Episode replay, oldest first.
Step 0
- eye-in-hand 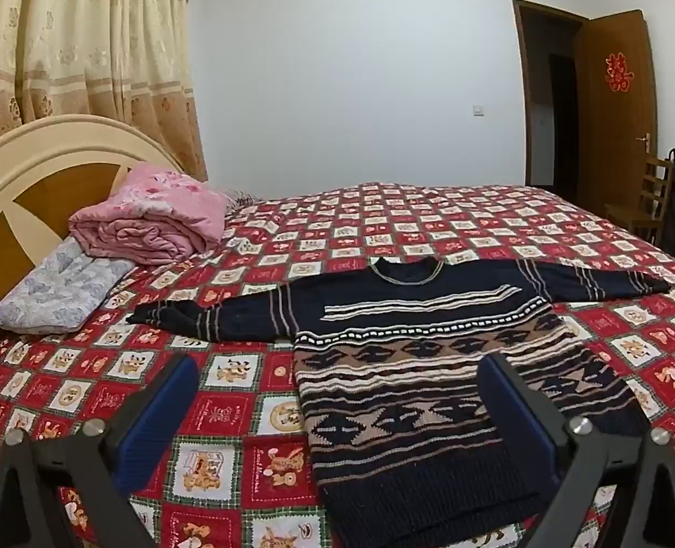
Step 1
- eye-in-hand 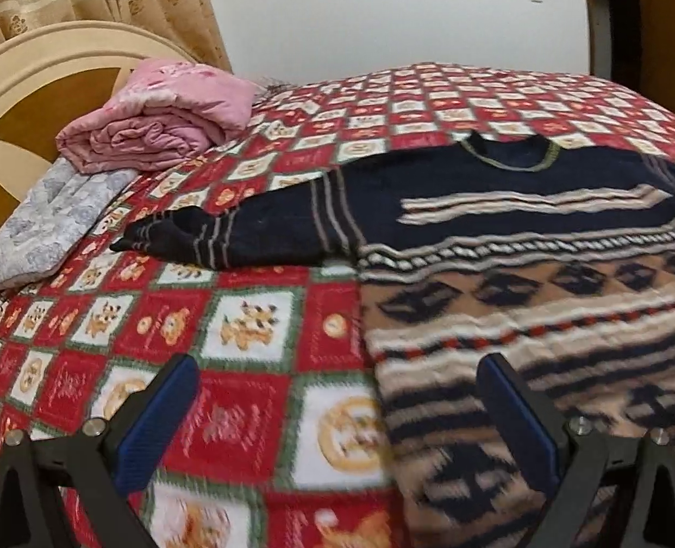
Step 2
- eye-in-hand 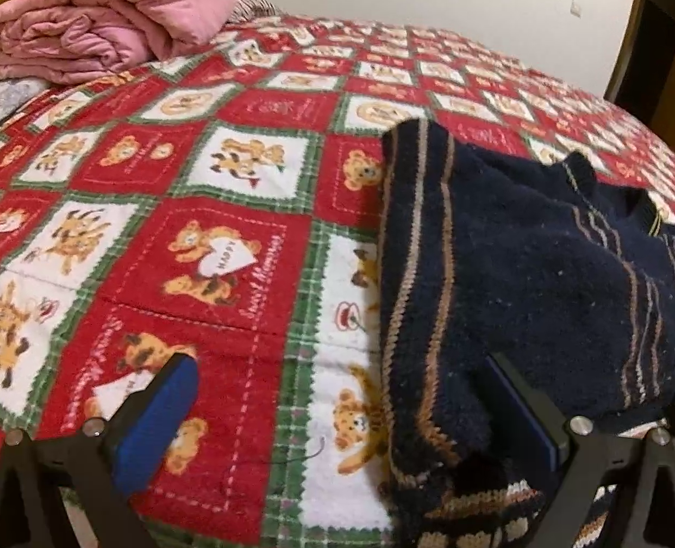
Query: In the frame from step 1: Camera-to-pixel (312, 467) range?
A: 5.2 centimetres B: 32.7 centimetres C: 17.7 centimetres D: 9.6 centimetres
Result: C
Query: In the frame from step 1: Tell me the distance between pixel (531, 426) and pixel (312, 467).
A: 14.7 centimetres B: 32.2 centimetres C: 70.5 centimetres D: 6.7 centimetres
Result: A
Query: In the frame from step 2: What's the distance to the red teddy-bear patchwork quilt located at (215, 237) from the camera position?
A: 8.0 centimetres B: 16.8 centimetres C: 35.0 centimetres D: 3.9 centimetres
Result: B
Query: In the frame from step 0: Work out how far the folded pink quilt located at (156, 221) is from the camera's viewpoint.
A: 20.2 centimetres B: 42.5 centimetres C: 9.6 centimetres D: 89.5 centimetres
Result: D
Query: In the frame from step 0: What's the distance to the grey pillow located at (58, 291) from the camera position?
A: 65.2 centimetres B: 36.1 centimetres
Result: A
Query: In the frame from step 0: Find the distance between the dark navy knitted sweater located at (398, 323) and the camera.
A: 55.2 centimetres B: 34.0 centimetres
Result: A
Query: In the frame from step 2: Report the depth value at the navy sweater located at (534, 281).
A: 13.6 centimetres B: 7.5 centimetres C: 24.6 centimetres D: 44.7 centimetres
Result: A
